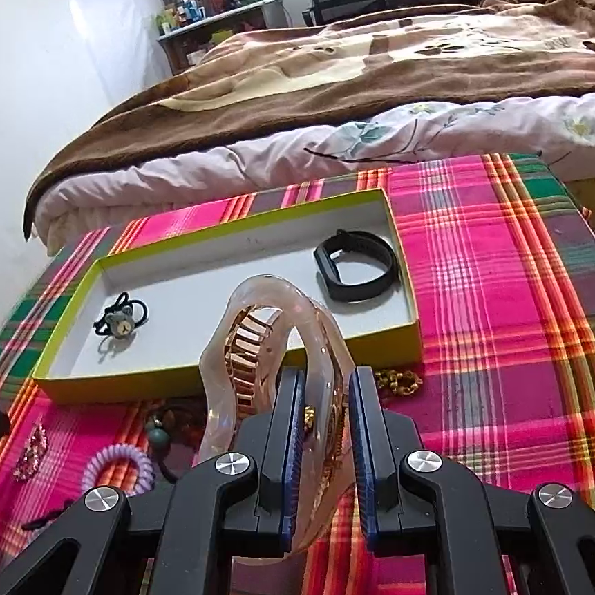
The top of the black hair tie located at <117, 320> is 1.0 inches above the tabletop.
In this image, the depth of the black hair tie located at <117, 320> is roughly 12.0 inches.
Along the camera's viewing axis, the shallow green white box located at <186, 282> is 14.1 inches out.
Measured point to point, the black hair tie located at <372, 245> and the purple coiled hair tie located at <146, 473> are 8.6 inches apart.
